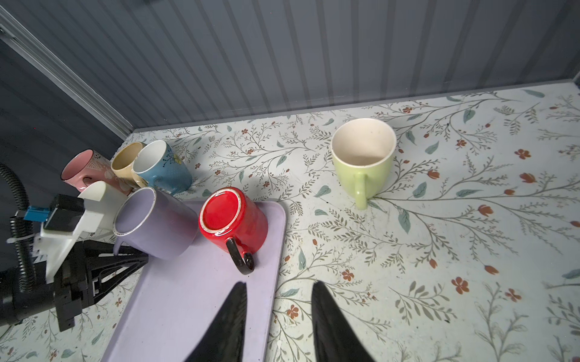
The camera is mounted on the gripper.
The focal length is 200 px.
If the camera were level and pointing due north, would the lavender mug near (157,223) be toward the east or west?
west
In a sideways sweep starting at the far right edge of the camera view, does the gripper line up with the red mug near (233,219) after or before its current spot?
after
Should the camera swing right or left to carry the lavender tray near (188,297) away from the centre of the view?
right
